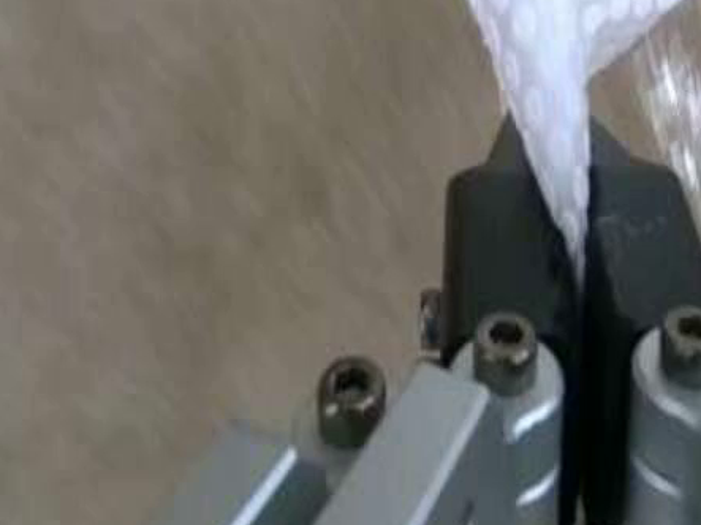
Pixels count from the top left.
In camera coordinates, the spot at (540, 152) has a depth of 0.104 m.
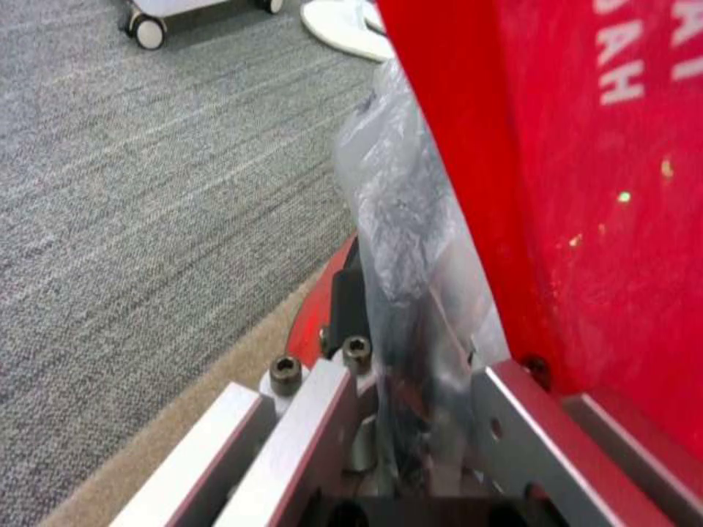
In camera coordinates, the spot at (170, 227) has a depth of 0.465 m.
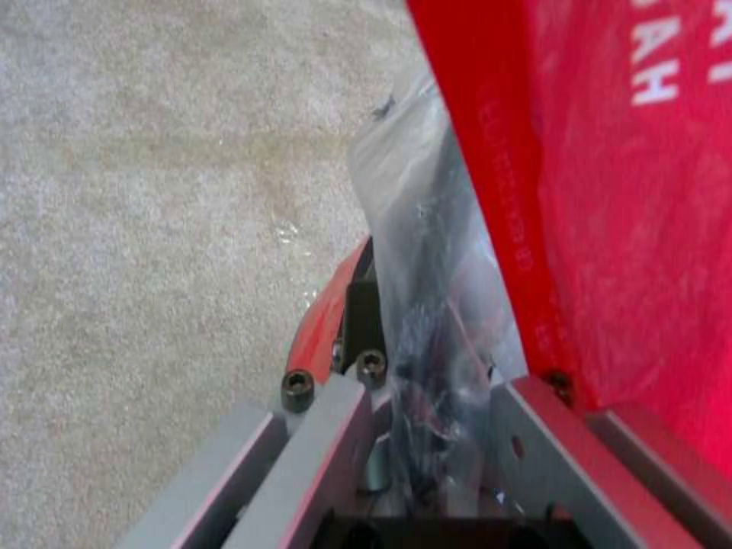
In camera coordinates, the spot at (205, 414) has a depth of 0.371 m.
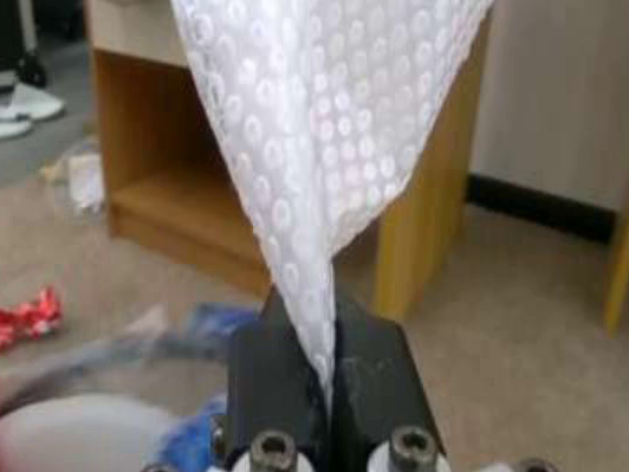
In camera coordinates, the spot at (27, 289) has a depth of 0.997 m.
